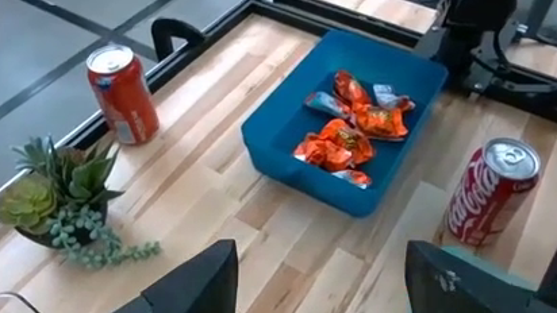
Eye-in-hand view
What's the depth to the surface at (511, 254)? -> 49.0 centimetres
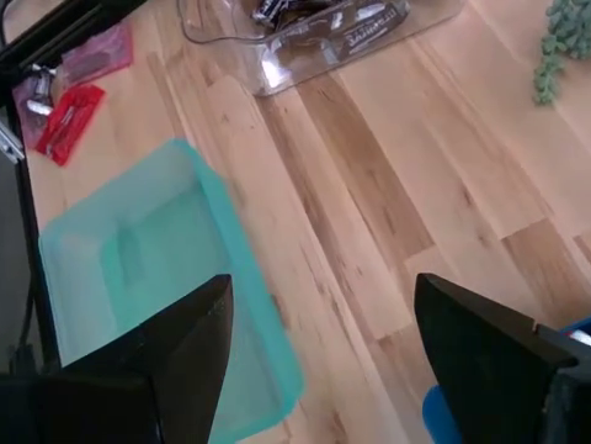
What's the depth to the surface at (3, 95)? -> 55.5 centimetres
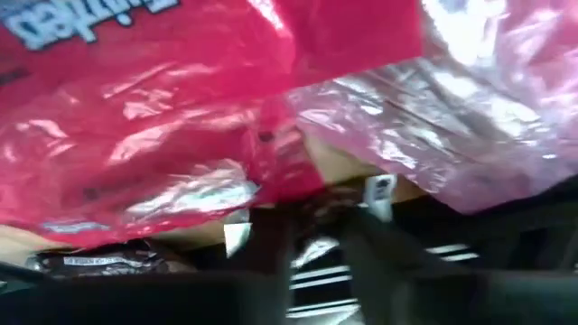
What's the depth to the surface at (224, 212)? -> 9.5 centimetres
